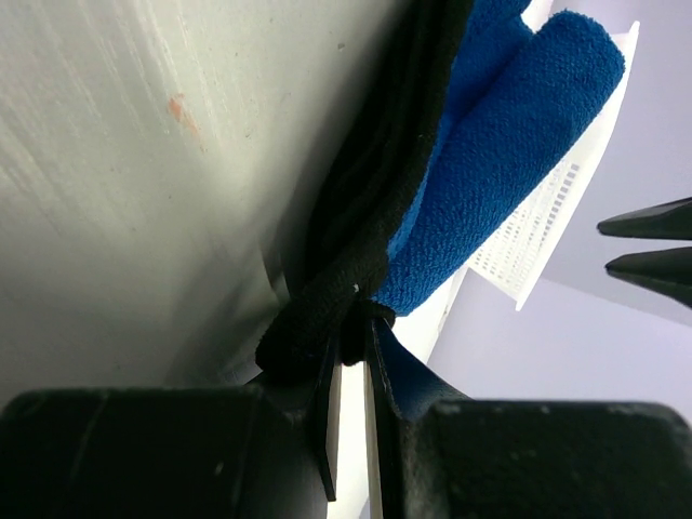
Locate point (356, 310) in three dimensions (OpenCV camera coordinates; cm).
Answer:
(0.0, 1.4, 13.0)

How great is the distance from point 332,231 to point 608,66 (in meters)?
0.122

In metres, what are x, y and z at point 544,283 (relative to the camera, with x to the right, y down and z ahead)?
(0.411, 0.038, 0.917)

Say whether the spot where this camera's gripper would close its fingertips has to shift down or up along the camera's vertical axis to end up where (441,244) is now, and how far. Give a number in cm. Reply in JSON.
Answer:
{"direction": "up", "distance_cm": 2.5}

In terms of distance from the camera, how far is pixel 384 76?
122mm

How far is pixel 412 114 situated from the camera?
0.379 feet

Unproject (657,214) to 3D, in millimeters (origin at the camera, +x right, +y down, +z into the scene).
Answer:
(107, -18, 148)

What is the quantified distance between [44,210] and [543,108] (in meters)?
0.147

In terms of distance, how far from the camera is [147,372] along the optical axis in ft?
0.247

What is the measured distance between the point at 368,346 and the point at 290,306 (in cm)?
2.6

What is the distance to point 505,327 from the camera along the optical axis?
2.817 feet

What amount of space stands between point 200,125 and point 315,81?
0.035 m

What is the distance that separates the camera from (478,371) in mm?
801

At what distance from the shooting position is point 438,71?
0.379 feet

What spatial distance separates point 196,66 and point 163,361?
5.1 centimetres

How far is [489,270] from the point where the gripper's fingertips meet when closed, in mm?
527

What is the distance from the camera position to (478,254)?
631mm

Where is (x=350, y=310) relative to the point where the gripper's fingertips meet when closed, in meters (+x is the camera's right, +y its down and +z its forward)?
(0.000, -0.005, -0.021)

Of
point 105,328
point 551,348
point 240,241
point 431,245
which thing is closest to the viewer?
point 105,328

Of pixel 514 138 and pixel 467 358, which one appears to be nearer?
pixel 514 138

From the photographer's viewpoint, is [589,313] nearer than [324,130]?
No

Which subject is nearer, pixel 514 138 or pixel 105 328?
pixel 105 328

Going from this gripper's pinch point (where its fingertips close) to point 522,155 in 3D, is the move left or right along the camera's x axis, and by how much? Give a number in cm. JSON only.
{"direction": "right", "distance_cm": 5.9}

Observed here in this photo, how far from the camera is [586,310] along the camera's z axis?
875 millimetres

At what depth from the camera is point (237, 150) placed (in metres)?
0.076

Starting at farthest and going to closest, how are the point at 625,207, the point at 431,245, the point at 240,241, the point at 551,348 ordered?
the point at 551,348 → the point at 625,207 → the point at 431,245 → the point at 240,241

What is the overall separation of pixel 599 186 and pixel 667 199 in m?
0.100
